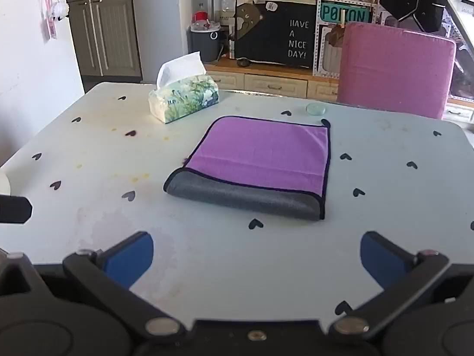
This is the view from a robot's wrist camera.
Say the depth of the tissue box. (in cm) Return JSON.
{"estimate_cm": 81.8}
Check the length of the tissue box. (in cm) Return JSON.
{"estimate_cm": 19.0}
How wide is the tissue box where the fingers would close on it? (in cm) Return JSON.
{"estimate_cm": 9.5}
